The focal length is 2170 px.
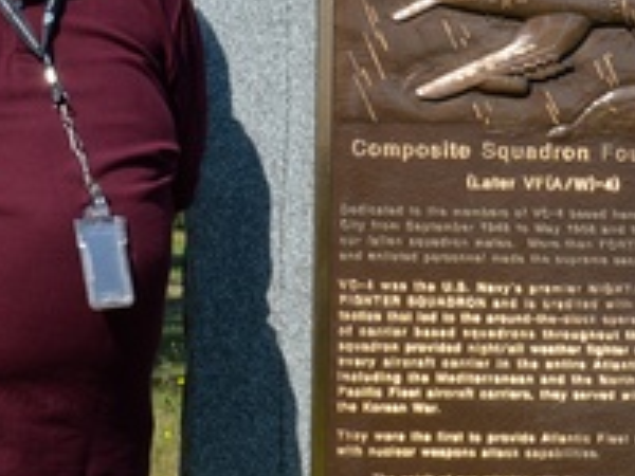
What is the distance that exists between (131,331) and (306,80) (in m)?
1.04

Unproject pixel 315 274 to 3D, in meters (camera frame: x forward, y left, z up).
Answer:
(4.10, 0.00, -0.07)

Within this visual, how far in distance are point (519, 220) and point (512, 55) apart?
0.31 m

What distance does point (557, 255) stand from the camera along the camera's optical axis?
414 cm

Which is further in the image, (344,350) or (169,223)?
(344,350)

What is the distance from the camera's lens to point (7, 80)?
3068 mm

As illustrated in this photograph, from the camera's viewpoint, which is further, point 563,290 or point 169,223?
point 563,290

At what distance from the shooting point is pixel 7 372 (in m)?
3.03

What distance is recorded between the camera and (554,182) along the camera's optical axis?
413 cm

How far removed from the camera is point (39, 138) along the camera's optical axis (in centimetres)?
306

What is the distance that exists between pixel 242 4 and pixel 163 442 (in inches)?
240

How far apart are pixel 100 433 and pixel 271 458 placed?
1.05 metres

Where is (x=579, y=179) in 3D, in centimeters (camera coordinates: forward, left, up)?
(414, -49, 11)

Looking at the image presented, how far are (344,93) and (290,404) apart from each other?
0.60m

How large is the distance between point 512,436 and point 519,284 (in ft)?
0.95

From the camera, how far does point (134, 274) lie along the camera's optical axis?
10.2 ft

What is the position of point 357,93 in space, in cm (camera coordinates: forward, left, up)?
(407, -7, 27)

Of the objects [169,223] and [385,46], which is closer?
[169,223]

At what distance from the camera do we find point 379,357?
4.12m

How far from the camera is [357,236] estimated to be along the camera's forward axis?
409 cm

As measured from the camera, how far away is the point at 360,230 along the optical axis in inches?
161
